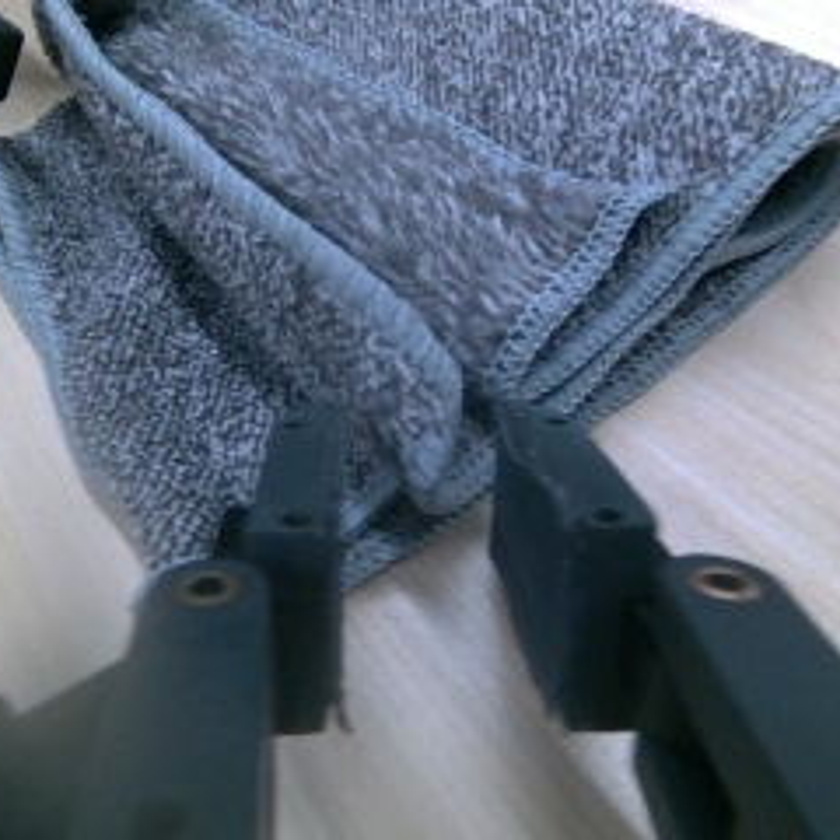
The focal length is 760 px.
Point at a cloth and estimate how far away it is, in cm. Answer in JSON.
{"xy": [397, 208], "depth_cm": 11.8}
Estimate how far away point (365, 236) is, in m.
0.12
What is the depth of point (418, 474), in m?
0.09
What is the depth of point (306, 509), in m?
0.07
